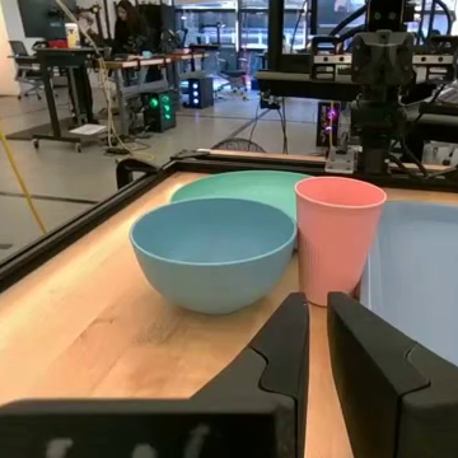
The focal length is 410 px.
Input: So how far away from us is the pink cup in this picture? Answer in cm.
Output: 34.3
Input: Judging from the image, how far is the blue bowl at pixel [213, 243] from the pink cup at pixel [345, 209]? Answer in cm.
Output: 16.2
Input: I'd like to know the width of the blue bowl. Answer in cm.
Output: 12.7
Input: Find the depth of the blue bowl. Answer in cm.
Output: 44.3
